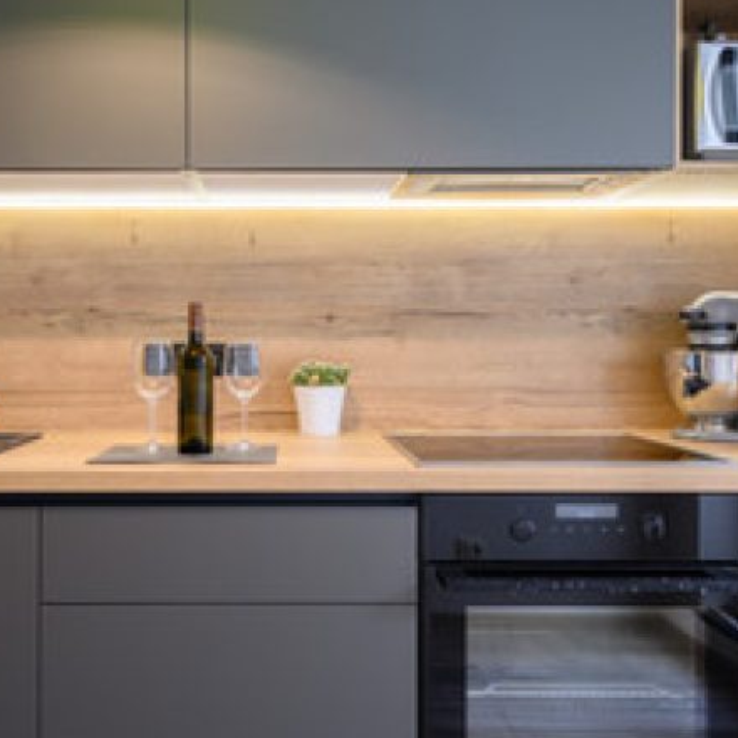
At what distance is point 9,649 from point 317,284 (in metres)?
1.10

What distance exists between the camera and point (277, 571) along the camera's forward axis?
203 centimetres

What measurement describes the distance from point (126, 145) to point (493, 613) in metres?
1.13

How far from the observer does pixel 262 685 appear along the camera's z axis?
6.66 feet

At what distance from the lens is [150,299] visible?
8.87 ft

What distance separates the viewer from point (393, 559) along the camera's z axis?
2.03m

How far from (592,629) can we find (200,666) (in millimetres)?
689

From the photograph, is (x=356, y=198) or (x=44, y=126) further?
(x=356, y=198)

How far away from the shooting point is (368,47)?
7.41ft

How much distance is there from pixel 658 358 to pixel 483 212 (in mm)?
537

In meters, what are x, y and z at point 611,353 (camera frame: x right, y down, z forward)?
(0.57, -0.04, 2.72)

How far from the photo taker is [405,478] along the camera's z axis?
2.01 m

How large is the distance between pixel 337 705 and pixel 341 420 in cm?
80

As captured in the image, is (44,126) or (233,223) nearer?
(44,126)

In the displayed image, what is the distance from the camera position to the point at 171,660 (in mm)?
2029

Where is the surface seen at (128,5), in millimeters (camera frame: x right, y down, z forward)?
(-467, -705, 2254)

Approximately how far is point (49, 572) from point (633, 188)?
57.1 inches

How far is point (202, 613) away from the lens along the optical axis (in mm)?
2029

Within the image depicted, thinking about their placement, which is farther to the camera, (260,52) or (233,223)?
(233,223)

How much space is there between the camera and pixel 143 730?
80.2 inches

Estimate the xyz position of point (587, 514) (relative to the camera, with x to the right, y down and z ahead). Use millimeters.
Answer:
(380, 252, 2006)
